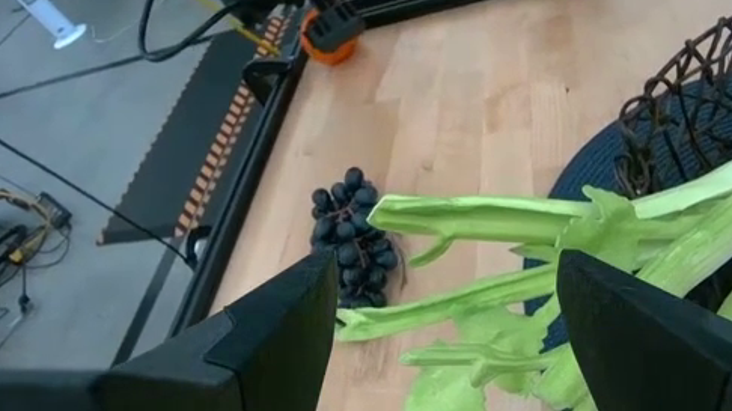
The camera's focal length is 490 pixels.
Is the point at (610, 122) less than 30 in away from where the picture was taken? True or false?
True.
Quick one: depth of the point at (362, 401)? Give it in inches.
Close to 13.8 in.
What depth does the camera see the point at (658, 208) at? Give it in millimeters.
Roughly 205 mm from the viewpoint.
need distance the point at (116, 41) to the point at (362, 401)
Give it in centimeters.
399.1 cm
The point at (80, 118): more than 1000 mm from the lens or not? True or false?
True.
